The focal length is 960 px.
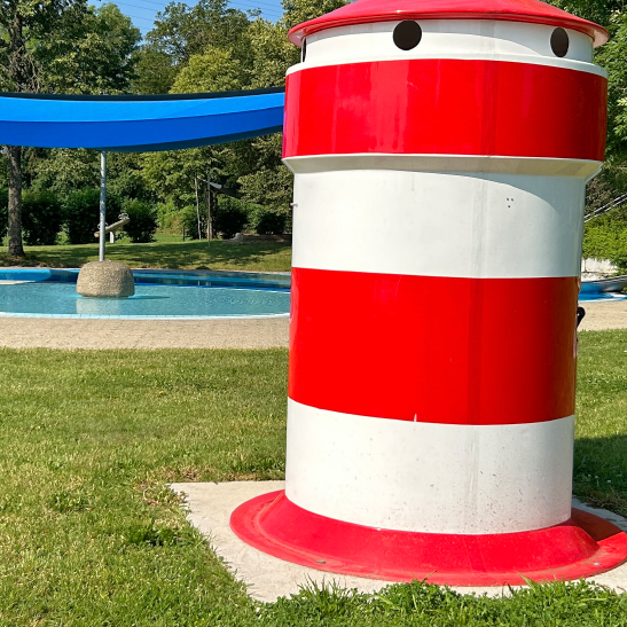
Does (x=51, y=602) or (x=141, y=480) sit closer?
(x=51, y=602)

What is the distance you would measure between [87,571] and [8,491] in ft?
3.33

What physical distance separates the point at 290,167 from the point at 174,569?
1479 mm

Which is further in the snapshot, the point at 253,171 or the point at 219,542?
the point at 253,171

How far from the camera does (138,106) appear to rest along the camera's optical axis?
13.8 metres

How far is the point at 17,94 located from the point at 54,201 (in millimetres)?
16882

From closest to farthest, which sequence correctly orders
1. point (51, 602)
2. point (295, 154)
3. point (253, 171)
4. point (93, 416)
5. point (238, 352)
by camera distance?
point (51, 602) → point (295, 154) → point (93, 416) → point (238, 352) → point (253, 171)

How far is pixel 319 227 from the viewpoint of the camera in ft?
11.1

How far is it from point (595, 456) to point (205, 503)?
7.21 feet

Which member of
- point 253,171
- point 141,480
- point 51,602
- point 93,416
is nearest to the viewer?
point 51,602

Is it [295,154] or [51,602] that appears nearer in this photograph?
[51,602]

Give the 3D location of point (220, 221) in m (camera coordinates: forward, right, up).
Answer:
(33.99, -3.32, 3.28)

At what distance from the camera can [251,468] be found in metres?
4.64

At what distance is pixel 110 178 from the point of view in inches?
1333

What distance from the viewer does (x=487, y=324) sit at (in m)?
3.19

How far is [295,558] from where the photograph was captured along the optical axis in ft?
10.9

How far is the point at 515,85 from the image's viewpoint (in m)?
3.12

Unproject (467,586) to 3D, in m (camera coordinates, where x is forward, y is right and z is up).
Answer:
(3.10, 0.49, -0.87)

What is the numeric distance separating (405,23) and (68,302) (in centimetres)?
1129

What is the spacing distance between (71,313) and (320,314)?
9.14 m

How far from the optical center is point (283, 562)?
3297 mm

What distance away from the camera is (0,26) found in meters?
21.9

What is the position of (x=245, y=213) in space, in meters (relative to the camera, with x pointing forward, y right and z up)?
(34.01, -2.42, 3.56)
